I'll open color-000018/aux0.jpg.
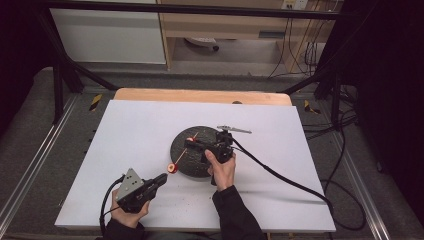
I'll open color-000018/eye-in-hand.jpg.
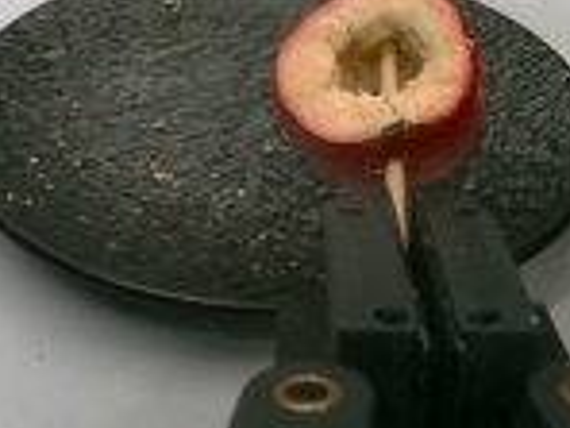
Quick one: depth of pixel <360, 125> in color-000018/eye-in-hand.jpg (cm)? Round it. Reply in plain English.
Pixel <360, 125> in color-000018/eye-in-hand.jpg lies at roughly 12 centimeters from the camera.
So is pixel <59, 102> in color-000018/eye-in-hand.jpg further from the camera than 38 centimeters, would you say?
no
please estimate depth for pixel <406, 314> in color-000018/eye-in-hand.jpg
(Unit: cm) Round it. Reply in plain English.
The distance from the camera to pixel <406, 314> in color-000018/eye-in-hand.jpg is 8 centimeters.
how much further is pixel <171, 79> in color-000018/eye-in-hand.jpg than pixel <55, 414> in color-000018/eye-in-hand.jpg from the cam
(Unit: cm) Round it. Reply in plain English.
From the viewpoint, pixel <171, 79> in color-000018/eye-in-hand.jpg is farther than pixel <55, 414> in color-000018/eye-in-hand.jpg by approximately 10 centimeters.
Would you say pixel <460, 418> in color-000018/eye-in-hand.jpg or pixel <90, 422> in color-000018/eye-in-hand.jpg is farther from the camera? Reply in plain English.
Of pixel <460, 418> in color-000018/eye-in-hand.jpg and pixel <90, 422> in color-000018/eye-in-hand.jpg, the one with the larger depth is pixel <90, 422> in color-000018/eye-in-hand.jpg.
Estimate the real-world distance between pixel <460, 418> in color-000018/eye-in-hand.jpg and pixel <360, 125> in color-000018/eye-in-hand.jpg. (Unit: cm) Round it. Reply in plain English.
The distance of pixel <460, 418> in color-000018/eye-in-hand.jpg from pixel <360, 125> in color-000018/eye-in-hand.jpg is about 5 centimeters.
